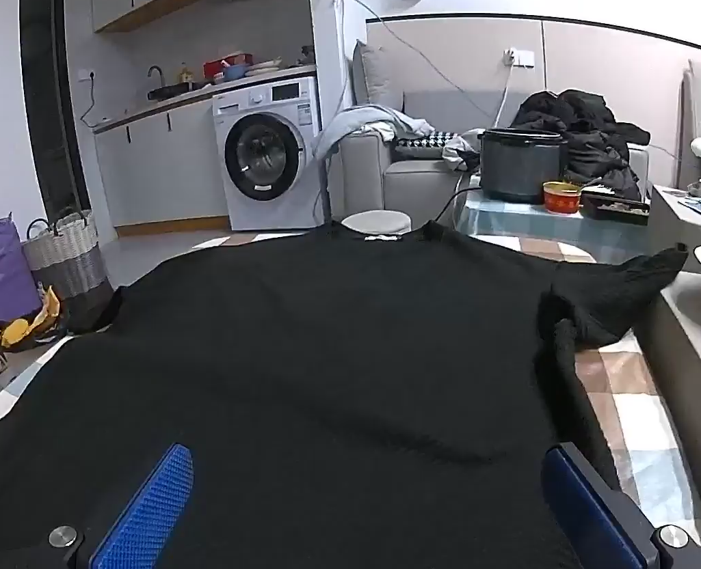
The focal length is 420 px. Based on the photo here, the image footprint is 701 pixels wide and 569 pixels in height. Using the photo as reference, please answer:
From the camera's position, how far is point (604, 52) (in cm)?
229.1

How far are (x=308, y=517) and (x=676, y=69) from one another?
3.570 metres

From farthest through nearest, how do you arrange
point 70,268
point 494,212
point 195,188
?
1. point 195,188
2. point 70,268
3. point 494,212

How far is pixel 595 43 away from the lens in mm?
2285

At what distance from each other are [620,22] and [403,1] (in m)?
1.610

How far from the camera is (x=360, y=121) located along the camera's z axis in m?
2.111

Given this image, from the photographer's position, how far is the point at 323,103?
7.663 ft

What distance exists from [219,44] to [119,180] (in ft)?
4.612

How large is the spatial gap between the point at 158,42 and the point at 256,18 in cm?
99.1

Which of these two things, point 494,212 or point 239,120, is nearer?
point 494,212

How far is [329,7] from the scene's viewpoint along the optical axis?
206.2cm

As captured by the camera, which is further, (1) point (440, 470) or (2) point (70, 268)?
(2) point (70, 268)

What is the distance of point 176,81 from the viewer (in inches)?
120.41

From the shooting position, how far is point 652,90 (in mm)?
2268

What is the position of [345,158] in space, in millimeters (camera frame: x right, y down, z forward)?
(-30, -649, 2094)

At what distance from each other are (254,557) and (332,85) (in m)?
2.466

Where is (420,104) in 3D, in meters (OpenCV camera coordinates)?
(0.486, -1.294, 2.780)

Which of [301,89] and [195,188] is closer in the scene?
[301,89]

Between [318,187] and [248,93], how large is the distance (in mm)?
793

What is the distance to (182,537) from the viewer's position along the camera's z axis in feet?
0.695

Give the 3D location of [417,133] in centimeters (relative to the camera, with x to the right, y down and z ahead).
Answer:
(36.9, -85.9, 225.5)

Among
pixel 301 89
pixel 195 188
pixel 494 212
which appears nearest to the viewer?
pixel 494 212

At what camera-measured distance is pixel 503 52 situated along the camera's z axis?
2.512 meters
